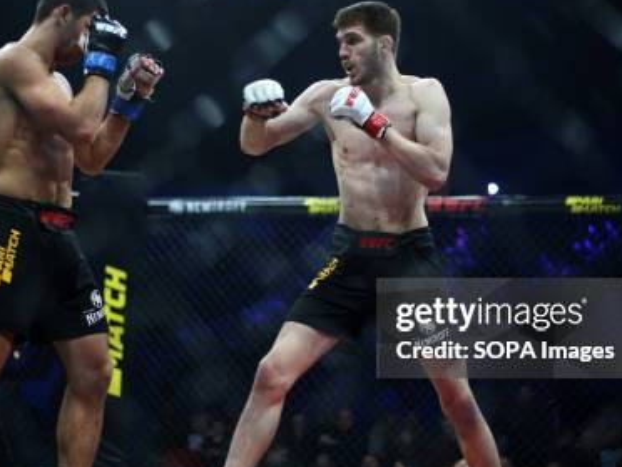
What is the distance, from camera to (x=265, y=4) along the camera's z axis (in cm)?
984

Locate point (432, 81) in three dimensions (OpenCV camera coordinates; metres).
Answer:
(0.38, -0.48, 3.53)

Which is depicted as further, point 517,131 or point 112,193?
point 517,131

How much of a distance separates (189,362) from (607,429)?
2.95 metres

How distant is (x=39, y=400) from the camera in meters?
7.32

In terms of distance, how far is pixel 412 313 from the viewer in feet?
11.0

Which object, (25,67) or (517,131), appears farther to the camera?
(517,131)

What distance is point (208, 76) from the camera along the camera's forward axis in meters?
10.3

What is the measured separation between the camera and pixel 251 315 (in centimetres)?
870

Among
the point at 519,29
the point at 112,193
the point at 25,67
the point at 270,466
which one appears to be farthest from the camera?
the point at 519,29

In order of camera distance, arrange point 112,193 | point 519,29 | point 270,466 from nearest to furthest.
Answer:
point 112,193
point 270,466
point 519,29

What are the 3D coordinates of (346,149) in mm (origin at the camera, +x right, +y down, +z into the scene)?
(111, -259, 3478)

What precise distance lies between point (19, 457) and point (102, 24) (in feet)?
7.73

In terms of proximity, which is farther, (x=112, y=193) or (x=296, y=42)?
(x=296, y=42)

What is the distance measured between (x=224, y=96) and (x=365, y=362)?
350 centimetres

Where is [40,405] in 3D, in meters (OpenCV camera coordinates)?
(-1.69, 1.08, 7.00)

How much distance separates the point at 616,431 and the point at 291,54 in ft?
15.7

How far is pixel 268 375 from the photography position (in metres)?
3.25

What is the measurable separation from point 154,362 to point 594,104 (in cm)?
454

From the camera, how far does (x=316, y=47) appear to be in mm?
10211

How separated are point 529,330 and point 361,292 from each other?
2578 mm

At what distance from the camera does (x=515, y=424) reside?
7.09 m

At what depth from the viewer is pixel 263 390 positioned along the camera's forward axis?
128 inches
